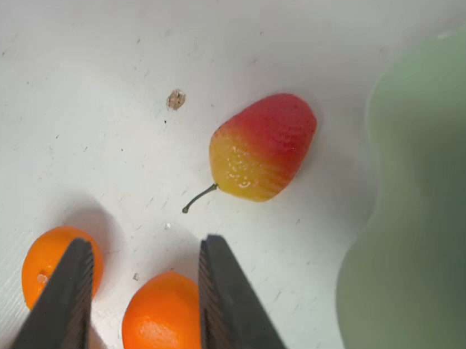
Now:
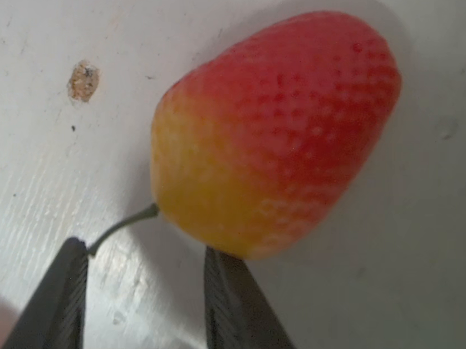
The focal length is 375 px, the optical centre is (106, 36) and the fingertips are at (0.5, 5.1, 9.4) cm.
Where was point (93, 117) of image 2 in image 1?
[177, 118]
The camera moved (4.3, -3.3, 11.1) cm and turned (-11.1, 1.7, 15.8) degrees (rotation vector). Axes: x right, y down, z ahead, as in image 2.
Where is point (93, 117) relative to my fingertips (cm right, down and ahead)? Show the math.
Same point in image 1: (177, 118)
Lens distortion: small
Corrected for the turn = (177, 118) rotated by (11.1, -1.7, -15.8) degrees = (174, 25)
Parallax in y = 25 - 117 = -92 px
Pixels from centre = 25 - 36 = -11 px
Depth = (focal length * move down - pixels from centre * move ahead) / parallax = (375 * (-3.3) - (-11) * 11.1) / (-92) = (-1237.5 - (-122.1)) / (-92) = -1115.4 / (-92) = 12.1 cm
Right of the camera: about -0.4 cm
Down from the camera: about 2.4 cm
From the fingertips = (right, down, depth) - fingertips = (-0.4, 2.4, 12.1) - (0.5, 5.1, 9.4) = (-0.9, -2.7, 2.7) cm
Would closing now pinch that exact spot? no
